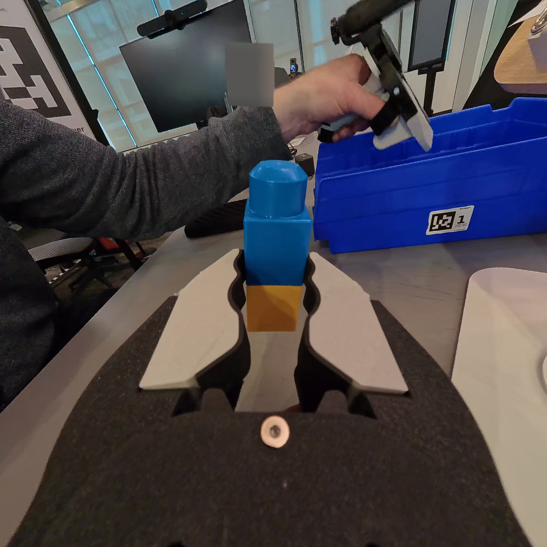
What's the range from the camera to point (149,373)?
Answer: Approximately 6.4 cm.
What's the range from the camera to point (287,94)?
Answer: Approximately 29.4 cm.
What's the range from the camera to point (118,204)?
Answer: Approximately 31.5 cm.
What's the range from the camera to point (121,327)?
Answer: Approximately 28.7 cm.
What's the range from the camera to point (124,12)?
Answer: Approximately 361.8 cm.
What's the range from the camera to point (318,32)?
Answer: Approximately 370.4 cm.
